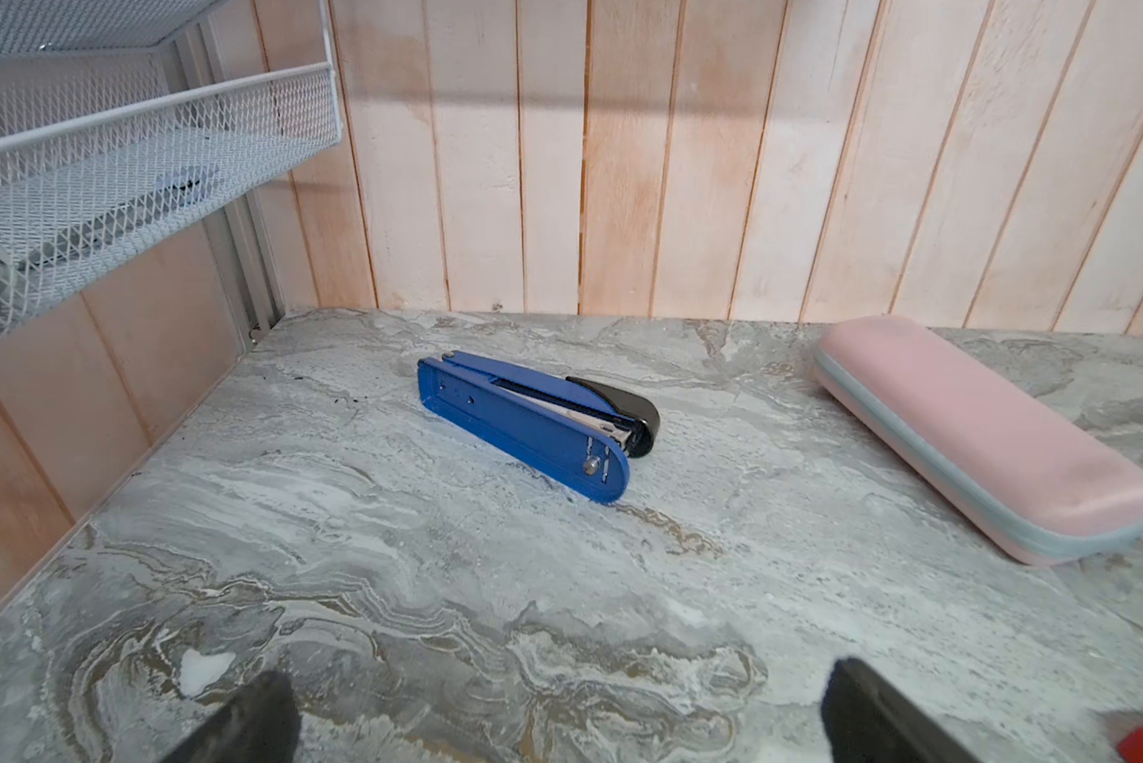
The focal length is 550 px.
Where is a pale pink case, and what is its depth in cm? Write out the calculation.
Pixel: (984, 435)
Endpoints: (942, 495), (1014, 384)
Span in pixels = sqrt((1014 - 942)^2 + (495 - 384)^2) = 132 px
True span ≈ 7.1 cm
Distance from the camera = focal length * true span / span in pixels = 550 * 7.1 / 132 = 29.6 cm
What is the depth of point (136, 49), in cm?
33.1
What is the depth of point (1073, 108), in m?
0.391
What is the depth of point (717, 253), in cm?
44.9
